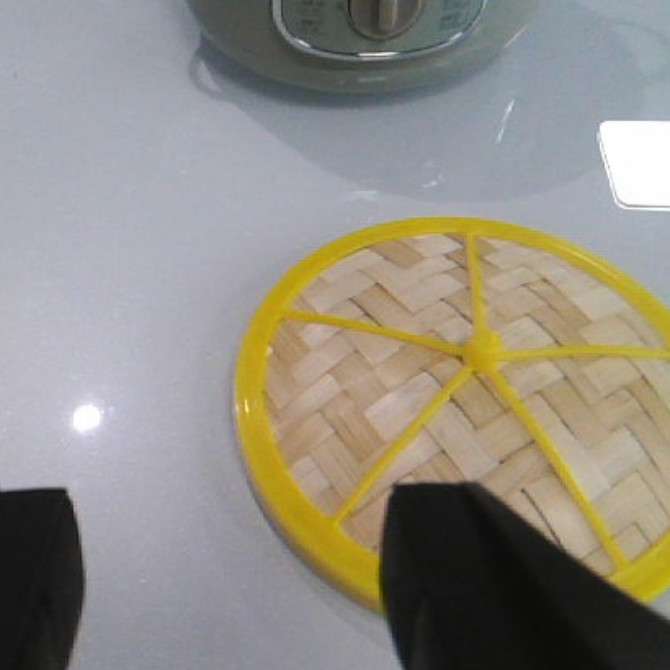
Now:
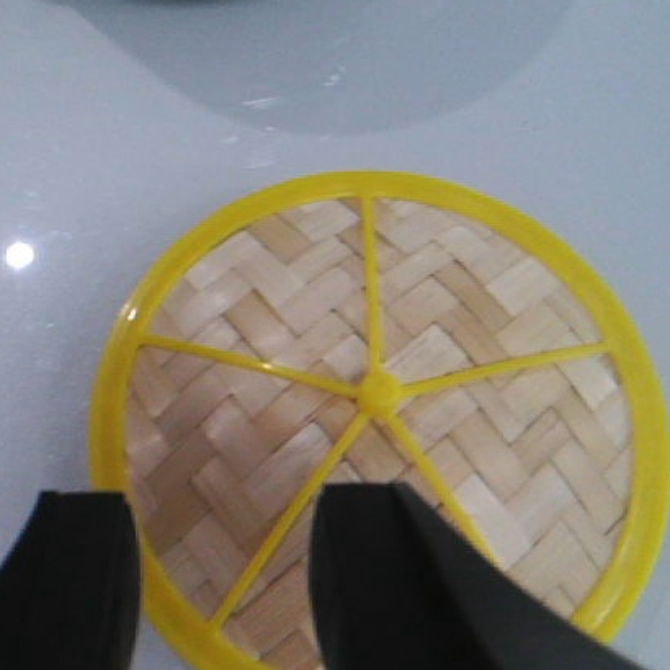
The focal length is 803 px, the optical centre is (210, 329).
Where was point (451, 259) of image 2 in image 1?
[540, 277]
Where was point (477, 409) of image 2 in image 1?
[563, 377]
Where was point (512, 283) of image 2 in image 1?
[590, 300]
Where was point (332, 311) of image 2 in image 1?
[442, 300]
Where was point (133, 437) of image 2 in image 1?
[271, 380]
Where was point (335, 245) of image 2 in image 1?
[444, 260]
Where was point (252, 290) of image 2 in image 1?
[375, 283]
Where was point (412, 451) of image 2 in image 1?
[509, 399]
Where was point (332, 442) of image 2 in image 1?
[441, 386]
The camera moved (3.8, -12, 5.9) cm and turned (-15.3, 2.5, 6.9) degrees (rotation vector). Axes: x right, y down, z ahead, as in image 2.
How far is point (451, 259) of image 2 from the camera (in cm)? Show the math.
In image 1: (540, 277)
Lens distortion: small
Without the rotation = (540, 277) rotated by (15.3, -2.5, -6.9) degrees = (496, 16)
Shift in y = 16 - 259 = -243 px
Pixels from centre = 16 - 329 = -313 px
Depth = (focal length * move down - pixels from centre * move ahead) / shift = (803 * (-12) - (-313) * 5.9) / (-243) = (-9636 - (-1846.7)) / (-243) = -7789.3 / (-243) = 32.1 cm
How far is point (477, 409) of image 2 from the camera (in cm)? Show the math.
In image 1: (563, 377)
Lens distortion: small
Without the rotation = (563, 377) rotated by (15.3, -2.5, -6.9) degrees = (521, 120)
Shift in y = 120 - 409 = -289 px
Pixels from centre = 120 - 329 = -209 px
Depth = (focal length * move down - pixels from centre * move ahead) / shift = (803 * (-12) - (-209) * 5.9) / (-289) = (-9636 - (-1233.1)) / (-289) = -8402.9 / (-289) = 29.1 cm
